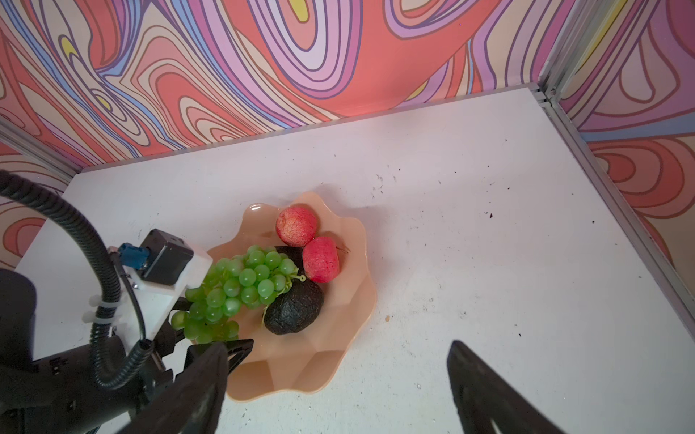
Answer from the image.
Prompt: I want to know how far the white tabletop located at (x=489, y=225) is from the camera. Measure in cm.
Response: Depth: 35.9 centimeters.

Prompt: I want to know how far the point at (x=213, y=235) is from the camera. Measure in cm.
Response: Depth: 46.0 centimeters.

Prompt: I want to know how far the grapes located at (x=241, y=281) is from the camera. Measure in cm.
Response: Depth: 27.7 centimeters.

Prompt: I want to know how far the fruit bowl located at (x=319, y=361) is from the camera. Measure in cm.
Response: Depth: 28.3 centimeters.

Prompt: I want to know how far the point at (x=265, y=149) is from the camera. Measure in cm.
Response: Depth: 54.5 centimeters.

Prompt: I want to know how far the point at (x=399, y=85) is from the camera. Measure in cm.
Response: Depth: 50.5 centimeters.

